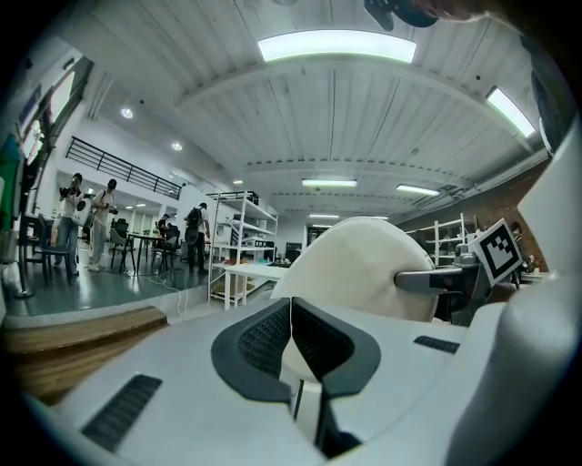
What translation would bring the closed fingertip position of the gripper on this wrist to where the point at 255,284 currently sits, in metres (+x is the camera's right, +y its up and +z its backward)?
(-0.781, -1.116, -2.776)

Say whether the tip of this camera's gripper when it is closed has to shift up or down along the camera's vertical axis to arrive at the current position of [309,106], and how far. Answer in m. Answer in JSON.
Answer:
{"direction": "up", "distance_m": 1.724}

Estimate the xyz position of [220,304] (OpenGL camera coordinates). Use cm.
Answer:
(-121.5, -127.6, -209.9)

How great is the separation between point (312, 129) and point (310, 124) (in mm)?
116

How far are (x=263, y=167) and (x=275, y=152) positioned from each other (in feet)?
1.70

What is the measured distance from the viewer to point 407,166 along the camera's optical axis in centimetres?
229.8

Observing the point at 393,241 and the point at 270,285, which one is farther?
the point at 270,285

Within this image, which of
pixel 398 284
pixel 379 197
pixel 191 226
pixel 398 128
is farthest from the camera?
pixel 379 197

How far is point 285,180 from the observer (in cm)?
381.0

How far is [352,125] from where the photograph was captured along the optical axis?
167.3 centimetres

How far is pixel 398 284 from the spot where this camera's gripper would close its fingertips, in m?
0.19

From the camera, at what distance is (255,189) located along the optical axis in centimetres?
390.1

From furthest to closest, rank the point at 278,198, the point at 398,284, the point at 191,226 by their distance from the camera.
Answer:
the point at 278,198
the point at 191,226
the point at 398,284

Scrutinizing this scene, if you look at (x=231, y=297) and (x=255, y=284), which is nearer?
(x=231, y=297)

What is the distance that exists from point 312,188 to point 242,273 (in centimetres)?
338.4

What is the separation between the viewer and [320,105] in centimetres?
141.6

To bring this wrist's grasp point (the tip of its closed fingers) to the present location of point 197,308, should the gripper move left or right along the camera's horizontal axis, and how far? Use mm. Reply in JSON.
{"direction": "left", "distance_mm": 1476}

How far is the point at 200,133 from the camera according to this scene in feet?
5.47

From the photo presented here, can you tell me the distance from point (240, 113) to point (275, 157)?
4.039 ft

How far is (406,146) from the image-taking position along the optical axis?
177.0cm

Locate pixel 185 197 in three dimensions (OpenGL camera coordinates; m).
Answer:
(-5.490, 1.822, -6.164)

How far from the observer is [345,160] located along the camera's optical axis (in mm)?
2602

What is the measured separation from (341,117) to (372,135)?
636 mm

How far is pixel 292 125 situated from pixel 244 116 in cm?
74.2

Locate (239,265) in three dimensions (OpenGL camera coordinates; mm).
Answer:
(-809, -543, -2106)

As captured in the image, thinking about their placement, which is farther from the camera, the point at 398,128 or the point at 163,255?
the point at 163,255

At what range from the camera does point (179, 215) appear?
5.99m
